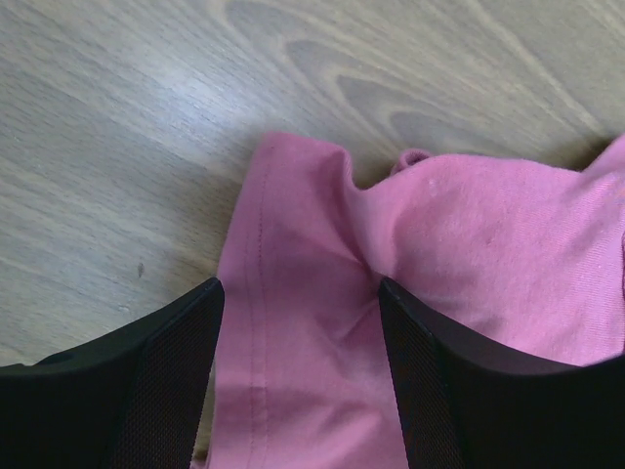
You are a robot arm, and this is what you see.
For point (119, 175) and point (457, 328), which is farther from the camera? point (119, 175)
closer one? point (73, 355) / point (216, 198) point (73, 355)
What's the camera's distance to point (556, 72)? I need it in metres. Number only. 0.173
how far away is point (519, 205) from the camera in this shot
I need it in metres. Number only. 0.165
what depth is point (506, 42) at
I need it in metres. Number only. 0.166
